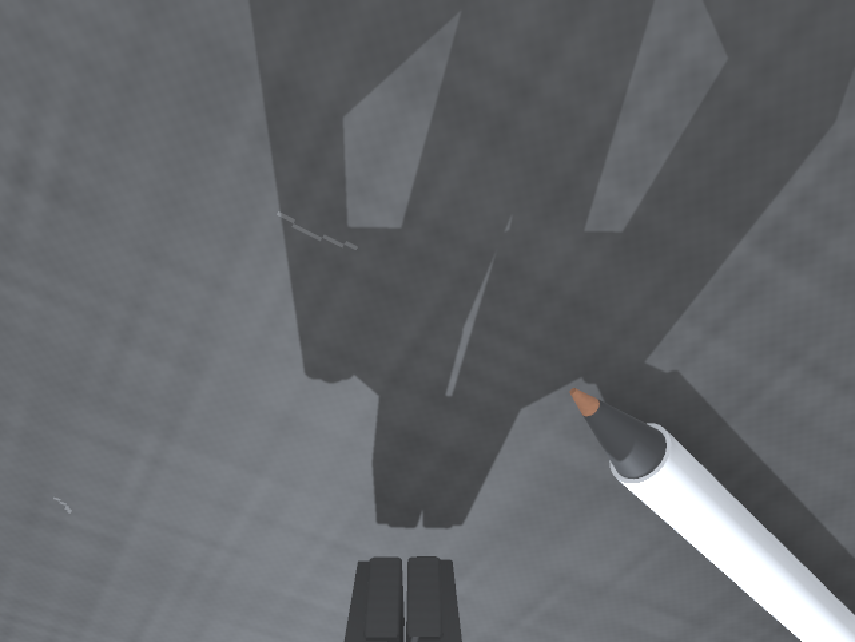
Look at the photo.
Is the marker less than 4in away from the gripper tips or not?
(1) Yes
(2) No
Answer: (1) Yes
how much to nudge the hand left or right for point (x=194, y=494)
(1) left by 1.7in
(2) right by 1.7in
Answer: (1) left by 1.7in
How far does the hand need to go straight ahead to be even with point (x=190, y=372)?
Answer: 0.6in
How far is point (x=516, y=4) from the end of the gripper fingers?
(1) 2.1in
(2) 4.1in
(3) 1.0in
Answer: (2) 4.1in
